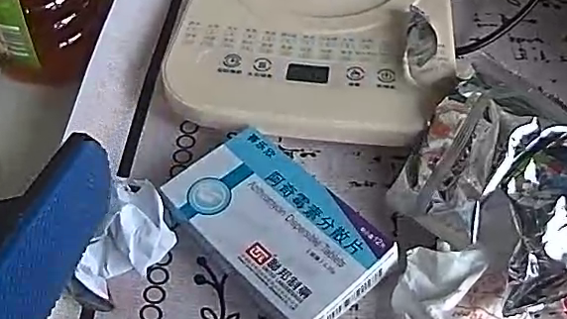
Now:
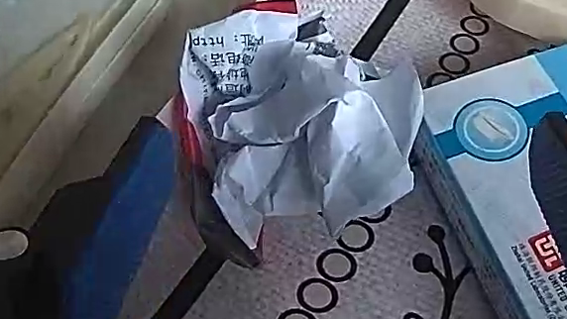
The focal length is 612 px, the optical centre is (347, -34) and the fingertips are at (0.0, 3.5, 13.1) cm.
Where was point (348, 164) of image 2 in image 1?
[136, 240]
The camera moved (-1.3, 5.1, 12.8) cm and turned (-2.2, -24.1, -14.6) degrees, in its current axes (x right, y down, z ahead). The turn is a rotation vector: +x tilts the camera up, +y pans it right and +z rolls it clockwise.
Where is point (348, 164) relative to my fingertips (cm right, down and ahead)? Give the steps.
Match in image 1: (136, 240)
Lens distortion: too large to triangulate
Estimated depth: about 12.6 cm
Right of the camera = (x - centre x) * depth / focal length = (348 - 347) * 12.6 / 612 = 0.0 cm
Down from the camera = (y - centre y) * depth / focal length = (164 - (-34)) * 12.6 / 612 = 4.1 cm
Offset = (right, down, depth) - fingertips = (0.0, 4.1, 12.6) - (0.0, 3.5, 13.1) = (0.0, 0.6, -0.5) cm
Between the fingers? yes
